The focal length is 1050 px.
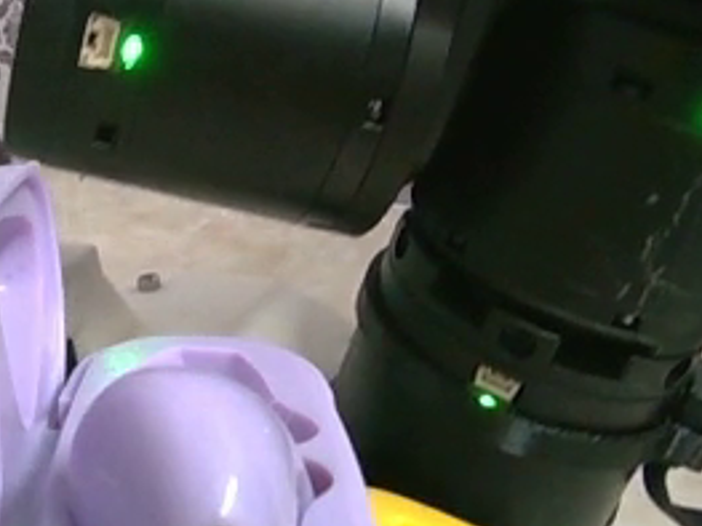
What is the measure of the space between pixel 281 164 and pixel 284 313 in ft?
1.272

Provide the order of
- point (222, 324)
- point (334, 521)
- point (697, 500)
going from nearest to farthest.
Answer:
1. point (334, 521)
2. point (697, 500)
3. point (222, 324)

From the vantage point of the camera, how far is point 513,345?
174mm

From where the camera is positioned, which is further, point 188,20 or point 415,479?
point 415,479

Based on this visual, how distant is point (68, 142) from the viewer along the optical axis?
0.144m

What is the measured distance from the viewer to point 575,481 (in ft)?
0.604

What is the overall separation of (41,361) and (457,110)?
4.09 inches

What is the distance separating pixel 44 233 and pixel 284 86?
65 millimetres

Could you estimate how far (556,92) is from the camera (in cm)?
15.6

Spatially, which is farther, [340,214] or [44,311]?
[340,214]

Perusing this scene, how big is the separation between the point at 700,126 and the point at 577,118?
16 mm

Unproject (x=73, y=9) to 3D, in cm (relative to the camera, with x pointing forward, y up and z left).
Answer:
(13.3, 3.3, 3.6)

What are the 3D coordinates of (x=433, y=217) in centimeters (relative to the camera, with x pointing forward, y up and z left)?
(17.7, 0.8, -1.3)

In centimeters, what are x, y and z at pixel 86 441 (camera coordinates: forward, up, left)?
(6.3, -1.1, 1.6)

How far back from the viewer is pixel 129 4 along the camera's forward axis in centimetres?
13.4

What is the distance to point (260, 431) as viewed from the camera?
0.063 meters

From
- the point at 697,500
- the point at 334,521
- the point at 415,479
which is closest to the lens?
the point at 334,521

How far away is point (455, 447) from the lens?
0.183 meters

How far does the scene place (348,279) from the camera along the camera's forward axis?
0.573 meters

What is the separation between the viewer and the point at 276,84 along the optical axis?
141mm

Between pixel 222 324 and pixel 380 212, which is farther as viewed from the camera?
pixel 222 324

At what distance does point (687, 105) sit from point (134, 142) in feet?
0.250

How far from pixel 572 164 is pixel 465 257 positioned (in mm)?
24
